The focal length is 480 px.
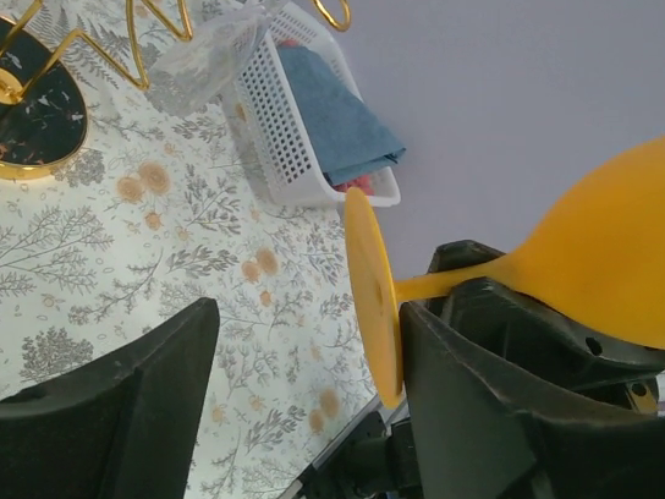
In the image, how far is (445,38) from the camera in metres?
0.78

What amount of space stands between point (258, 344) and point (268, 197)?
0.23 m

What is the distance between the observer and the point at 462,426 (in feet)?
0.29

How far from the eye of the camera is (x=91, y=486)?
0.07 m

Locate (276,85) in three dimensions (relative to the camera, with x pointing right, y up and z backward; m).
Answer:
(-0.075, 0.220, -0.633)

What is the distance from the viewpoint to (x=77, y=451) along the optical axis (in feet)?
0.21

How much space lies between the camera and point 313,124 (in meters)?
0.72

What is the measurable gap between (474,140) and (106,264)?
0.60 metres

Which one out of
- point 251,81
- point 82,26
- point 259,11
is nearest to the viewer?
point 259,11

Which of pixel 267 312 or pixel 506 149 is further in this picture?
pixel 506 149

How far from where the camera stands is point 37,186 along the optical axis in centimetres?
40.0

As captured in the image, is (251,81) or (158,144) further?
(251,81)

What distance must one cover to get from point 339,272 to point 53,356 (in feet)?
1.54

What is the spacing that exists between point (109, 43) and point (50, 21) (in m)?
0.07

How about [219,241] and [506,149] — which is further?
[506,149]

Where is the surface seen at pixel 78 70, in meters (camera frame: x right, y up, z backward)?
(-0.266, 0.188, -0.483)

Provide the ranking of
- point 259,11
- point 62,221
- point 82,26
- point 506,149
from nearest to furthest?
point 259,11
point 62,221
point 82,26
point 506,149

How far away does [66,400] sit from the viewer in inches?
2.70

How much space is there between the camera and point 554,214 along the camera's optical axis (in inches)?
6.67

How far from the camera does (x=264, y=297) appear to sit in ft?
1.96

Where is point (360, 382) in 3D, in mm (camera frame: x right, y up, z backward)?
(40, -195, -700)

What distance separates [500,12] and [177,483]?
2.664 feet

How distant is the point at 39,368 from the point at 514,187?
687 millimetres
